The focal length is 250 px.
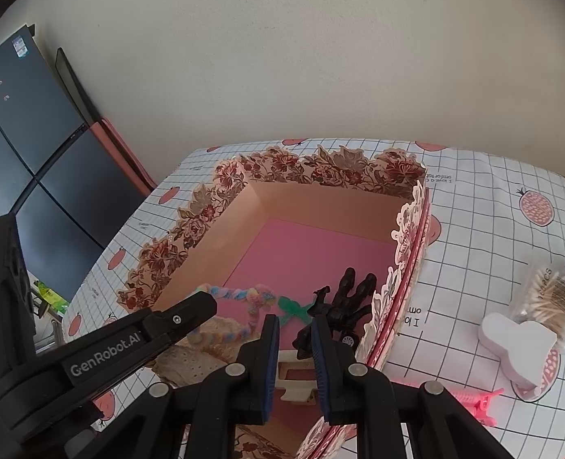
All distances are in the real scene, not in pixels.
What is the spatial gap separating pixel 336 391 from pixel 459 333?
182 millimetres

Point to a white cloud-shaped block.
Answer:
(519, 343)

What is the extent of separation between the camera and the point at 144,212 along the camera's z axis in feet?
2.032

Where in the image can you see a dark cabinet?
(22,152)

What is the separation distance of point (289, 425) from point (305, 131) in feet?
1.918

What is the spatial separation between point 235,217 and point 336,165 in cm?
15.2

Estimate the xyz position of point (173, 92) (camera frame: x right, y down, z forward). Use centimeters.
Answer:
(-36.7, -47.4, 70.4)

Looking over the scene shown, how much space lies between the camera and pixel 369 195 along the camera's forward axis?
23.5 centimetres

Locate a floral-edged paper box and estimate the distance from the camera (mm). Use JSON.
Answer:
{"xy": [327, 168], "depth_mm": 240}

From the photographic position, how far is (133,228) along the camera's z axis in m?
0.589

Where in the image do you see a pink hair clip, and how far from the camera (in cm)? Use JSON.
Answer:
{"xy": [474, 400], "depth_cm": 11.3}

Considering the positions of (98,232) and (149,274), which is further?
(98,232)

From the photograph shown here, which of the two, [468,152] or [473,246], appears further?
[468,152]

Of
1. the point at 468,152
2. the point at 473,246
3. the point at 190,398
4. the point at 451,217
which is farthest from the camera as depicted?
the point at 468,152

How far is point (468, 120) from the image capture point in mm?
326

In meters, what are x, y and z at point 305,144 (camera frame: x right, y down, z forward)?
(0.045, -0.177, 0.498)

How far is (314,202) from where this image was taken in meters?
0.294

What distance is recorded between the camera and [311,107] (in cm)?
51.9

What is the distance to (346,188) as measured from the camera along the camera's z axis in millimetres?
247

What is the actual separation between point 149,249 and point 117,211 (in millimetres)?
1356

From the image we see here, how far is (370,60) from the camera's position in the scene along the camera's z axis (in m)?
0.360
